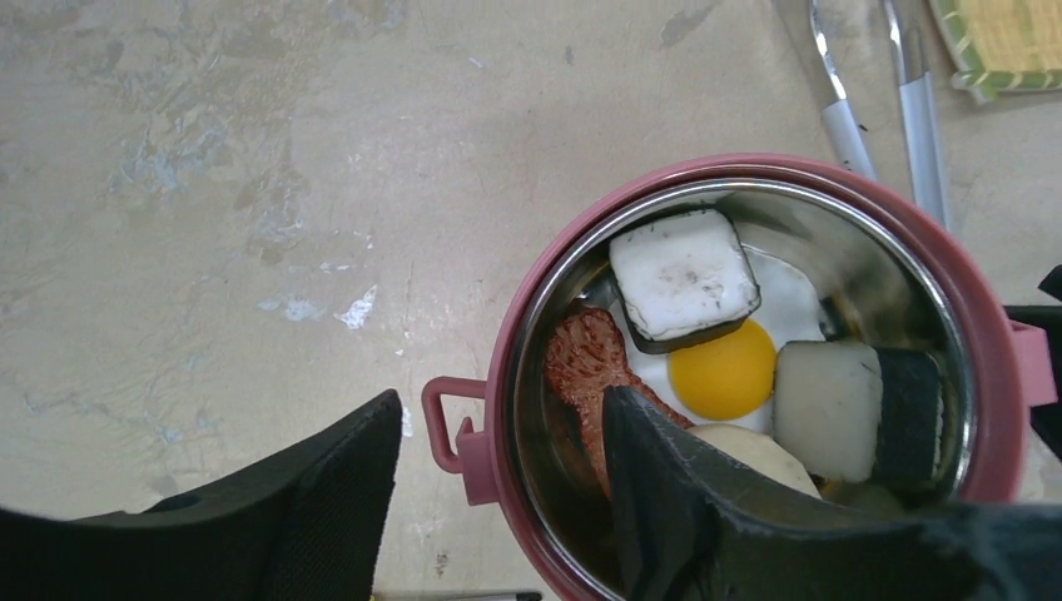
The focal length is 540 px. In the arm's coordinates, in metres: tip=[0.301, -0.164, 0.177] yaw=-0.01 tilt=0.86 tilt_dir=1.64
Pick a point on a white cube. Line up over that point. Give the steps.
White cube: pixel (683, 274)
Where the gripper would land: (511, 392)
Error right in the image ≈ 0.052 m
Error up in the image ≈ 0.035 m
Image right, in the arm's axes = (cos(yaw), sin(yaw)) = (cos(-0.01), sin(-0.01)) = (1.000, -0.010)
Image up, in the arm's axes = (-sin(yaw), cos(yaw)) = (0.010, 1.000)
Move = error right · image right + error up · image up = 0.052 · (1.000, -0.010) + 0.035 · (0.010, 1.000) = (0.052, 0.034) m
New position = tip + move = (0.301, -0.164) + (0.052, 0.034) = (0.353, -0.130) m
Length of the move = √(0.052² + 0.034²) = 0.062 m
Lined up to begin with (within 0.02 m)? 0.062 ≥ 0.02, so no
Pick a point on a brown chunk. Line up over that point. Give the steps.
Brown chunk: pixel (580, 363)
Where the gripper would land: (511, 392)
Error right in the image ≈ 0.019 m
Error up in the image ≈ 0.004 m
Image right, in the arm's axes = (cos(yaw), sin(yaw)) = (cos(-0.01), sin(-0.01)) = (1.000, -0.010)
Image up, in the arm's axes = (-sin(yaw), cos(yaw)) = (0.010, 1.000)
Move = error right · image right + error up · image up = 0.019 · (1.000, -0.010) + 0.004 · (0.010, 1.000) = (0.019, 0.004) m
New position = tip + move = (0.301, -0.164) + (0.019, 0.004) = (0.320, -0.160) m
Length of the move = √(0.019² + 0.004²) = 0.019 m
Lined up to begin with (within 0.02 m)? 0.019 < 0.02, so yes
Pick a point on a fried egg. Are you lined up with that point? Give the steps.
Fried egg: pixel (730, 368)
Where the gripper would land: (511, 392)
Error right in the image ≈ 0.072 m
Error up in the image ≈ 0.004 m
Image right, in the arm's axes = (cos(yaw), sin(yaw)) = (cos(-0.01), sin(-0.01)) = (1.000, -0.010)
Image up, in the arm's axes = (-sin(yaw), cos(yaw)) = (0.010, 1.000)
Move = error right · image right + error up · image up = 0.072 · (1.000, -0.010) + 0.004 · (0.010, 1.000) = (0.072, 0.003) m
New position = tip + move = (0.301, -0.164) + (0.072, 0.003) = (0.373, -0.161) m
Length of the move = √(0.072² + 0.003²) = 0.072 m
Lined up (within 0.02 m)? 0.072 ≥ 0.02, so no
